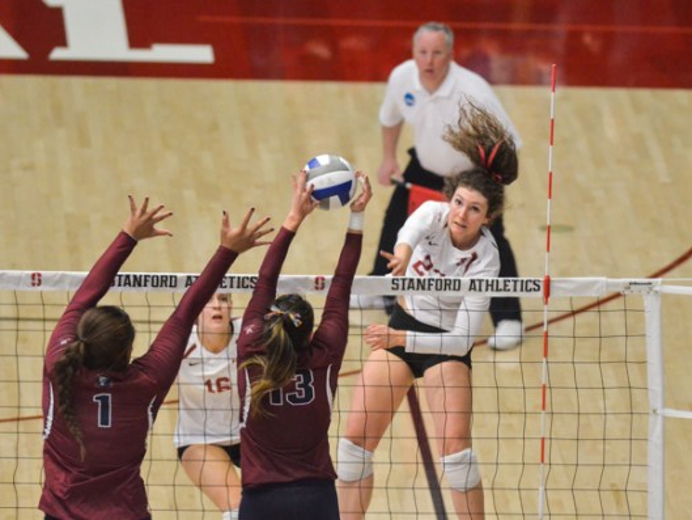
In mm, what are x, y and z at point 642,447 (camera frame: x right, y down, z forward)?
(2023, 1274, 20245)

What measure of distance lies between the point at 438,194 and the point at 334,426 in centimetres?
311

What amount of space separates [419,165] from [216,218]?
2.39 metres

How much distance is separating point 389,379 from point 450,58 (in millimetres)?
6622

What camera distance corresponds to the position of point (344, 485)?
16953 millimetres

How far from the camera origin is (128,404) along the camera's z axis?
12963mm

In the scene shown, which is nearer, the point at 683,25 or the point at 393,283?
the point at 393,283

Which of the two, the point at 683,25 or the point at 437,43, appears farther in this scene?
the point at 683,25

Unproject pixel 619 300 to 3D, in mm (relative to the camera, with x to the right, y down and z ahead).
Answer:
(2184, 324, 23745)

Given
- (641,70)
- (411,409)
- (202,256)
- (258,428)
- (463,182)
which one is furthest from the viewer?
(641,70)

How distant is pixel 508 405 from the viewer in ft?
68.3

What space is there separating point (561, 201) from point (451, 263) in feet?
29.9

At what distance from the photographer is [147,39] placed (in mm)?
30568

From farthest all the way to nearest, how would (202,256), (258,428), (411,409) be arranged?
(202,256) > (411,409) > (258,428)

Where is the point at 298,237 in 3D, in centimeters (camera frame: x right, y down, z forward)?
(-40, -19, 2503)

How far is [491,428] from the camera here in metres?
20.3

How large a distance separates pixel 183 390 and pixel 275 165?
919cm

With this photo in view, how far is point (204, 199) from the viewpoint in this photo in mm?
26050

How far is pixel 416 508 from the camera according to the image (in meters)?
18.6

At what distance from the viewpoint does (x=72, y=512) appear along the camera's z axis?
12948mm

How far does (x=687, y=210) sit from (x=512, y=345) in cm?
393

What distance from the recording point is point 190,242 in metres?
24.8

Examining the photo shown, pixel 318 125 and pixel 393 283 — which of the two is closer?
pixel 393 283
